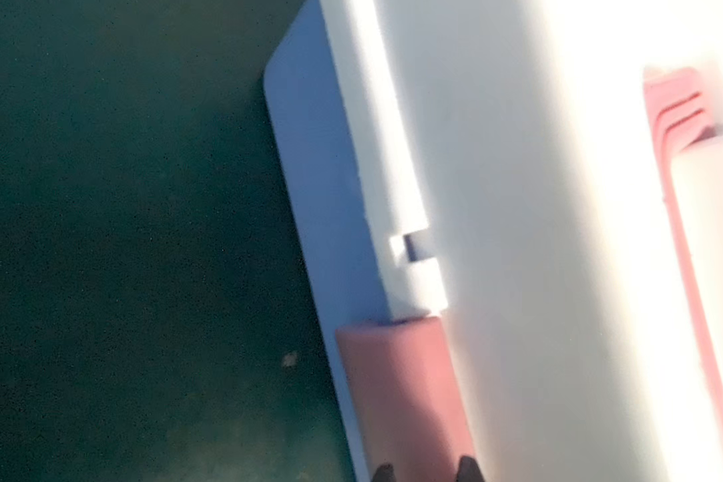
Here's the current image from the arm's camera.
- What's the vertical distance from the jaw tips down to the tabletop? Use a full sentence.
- The tool tip's height over the tabletop is 7.9 cm.
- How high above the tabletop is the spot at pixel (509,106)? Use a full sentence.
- The spot at pixel (509,106) is 10.9 cm above the tabletop.
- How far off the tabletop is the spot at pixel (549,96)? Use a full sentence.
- Measured up from the tabletop, the spot at pixel (549,96) is at 11.7 cm.
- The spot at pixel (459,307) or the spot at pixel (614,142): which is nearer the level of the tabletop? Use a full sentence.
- The one that's lower is the spot at pixel (459,307).
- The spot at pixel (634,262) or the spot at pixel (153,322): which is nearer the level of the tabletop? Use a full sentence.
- The one that's lower is the spot at pixel (153,322).
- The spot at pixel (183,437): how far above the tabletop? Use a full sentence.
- Relative to the tabletop, the height of the spot at pixel (183,437) is 0.0 cm.
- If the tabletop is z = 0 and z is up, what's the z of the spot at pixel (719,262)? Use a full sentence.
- Relative to the tabletop, the height of the spot at pixel (719,262) is 11.6 cm.
